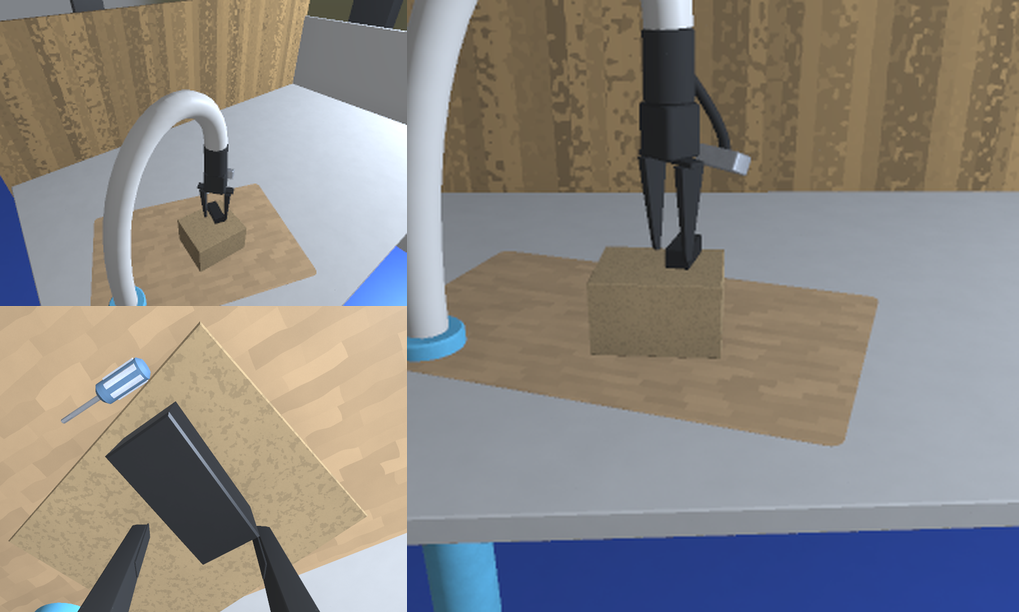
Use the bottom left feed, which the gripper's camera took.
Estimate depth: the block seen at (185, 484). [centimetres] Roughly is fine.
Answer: Depth: 9 centimetres.
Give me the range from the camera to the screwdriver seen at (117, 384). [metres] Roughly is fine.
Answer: About 0.17 metres from the camera.
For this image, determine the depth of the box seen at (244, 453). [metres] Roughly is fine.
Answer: About 0.11 metres.
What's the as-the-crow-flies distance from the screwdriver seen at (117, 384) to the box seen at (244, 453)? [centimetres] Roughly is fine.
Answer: My estimate is 11 centimetres.
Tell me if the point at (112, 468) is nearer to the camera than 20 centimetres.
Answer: Yes
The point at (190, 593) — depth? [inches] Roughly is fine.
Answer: Roughly 6 inches from the viewpoint.
